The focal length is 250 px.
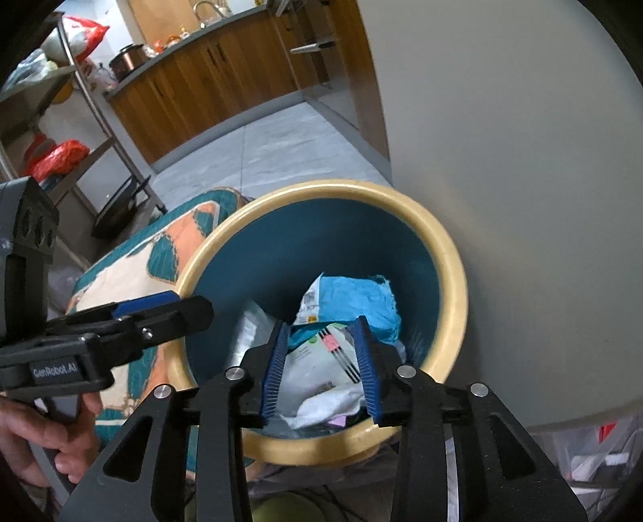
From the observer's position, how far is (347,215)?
0.255 m

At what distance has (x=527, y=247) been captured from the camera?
3.99 inches

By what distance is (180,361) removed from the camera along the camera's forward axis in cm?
16.9

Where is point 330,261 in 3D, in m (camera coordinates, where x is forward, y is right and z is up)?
(0.304, 0.009, 0.005)

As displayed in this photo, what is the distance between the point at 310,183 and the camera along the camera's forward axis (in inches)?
10.19

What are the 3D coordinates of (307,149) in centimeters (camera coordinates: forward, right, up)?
(90.5, -6.4, 46.0)

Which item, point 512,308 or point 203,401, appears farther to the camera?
point 512,308

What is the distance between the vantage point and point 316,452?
10.7cm

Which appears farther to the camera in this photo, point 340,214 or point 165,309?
point 340,214

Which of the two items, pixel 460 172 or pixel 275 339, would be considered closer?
pixel 275 339

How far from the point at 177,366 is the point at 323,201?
213mm

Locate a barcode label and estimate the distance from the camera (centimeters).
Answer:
(312,296), 28.1 centimeters

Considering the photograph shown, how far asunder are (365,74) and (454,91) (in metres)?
0.429

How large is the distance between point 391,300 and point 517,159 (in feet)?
0.601

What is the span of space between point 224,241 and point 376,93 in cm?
42.2

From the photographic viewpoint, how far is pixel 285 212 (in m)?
0.269

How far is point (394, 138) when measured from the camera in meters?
0.220

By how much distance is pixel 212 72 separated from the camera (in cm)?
108.5
